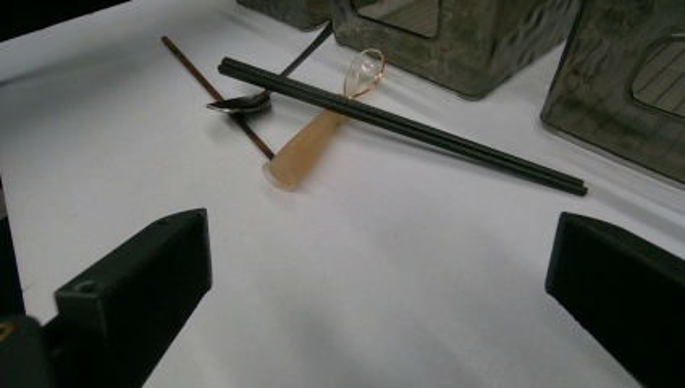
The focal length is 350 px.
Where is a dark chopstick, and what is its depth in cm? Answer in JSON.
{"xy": [235, 68], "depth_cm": 24.1}
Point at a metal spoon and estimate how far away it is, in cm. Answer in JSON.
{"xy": [247, 104], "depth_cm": 24.2}
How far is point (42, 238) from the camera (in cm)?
19.7
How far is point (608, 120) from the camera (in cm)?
17.2
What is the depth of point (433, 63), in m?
0.234
